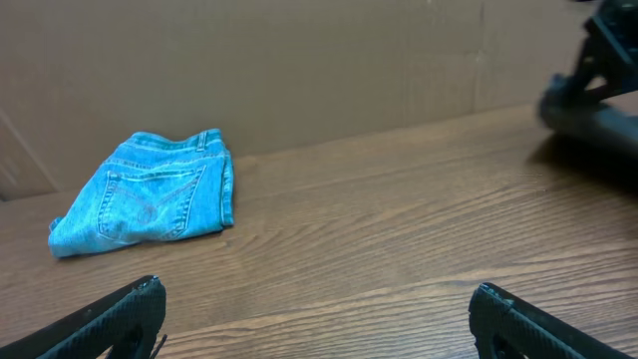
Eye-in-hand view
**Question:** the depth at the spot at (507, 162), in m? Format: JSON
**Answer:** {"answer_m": 0.465}

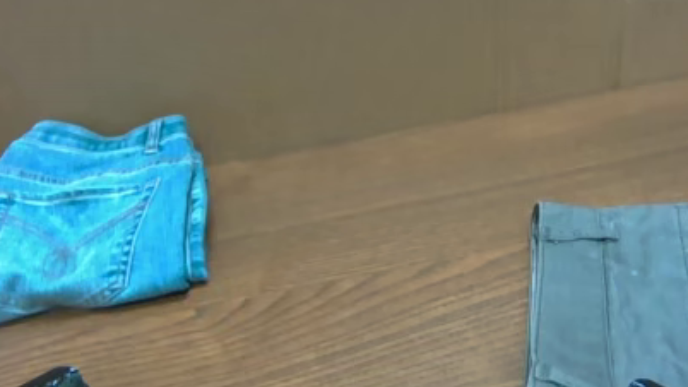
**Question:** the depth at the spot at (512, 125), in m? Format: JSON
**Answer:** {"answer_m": 0.593}

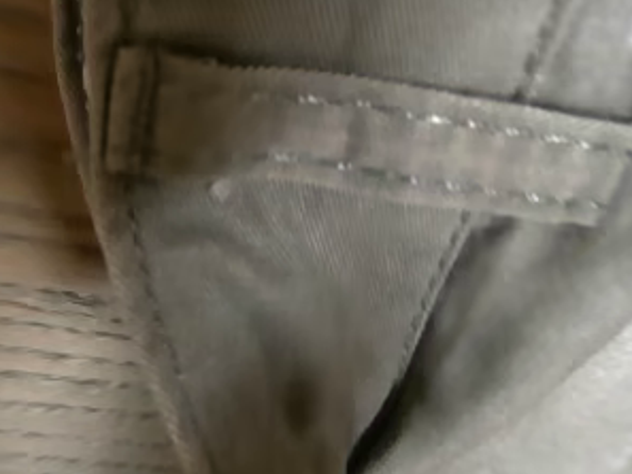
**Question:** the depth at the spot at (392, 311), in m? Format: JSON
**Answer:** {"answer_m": 0.096}

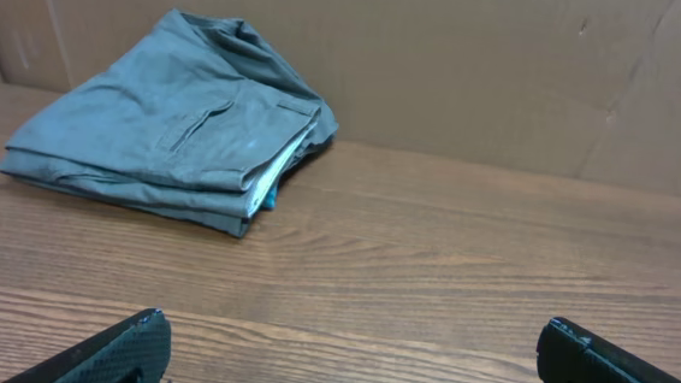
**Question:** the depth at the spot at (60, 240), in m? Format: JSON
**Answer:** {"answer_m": 0.346}

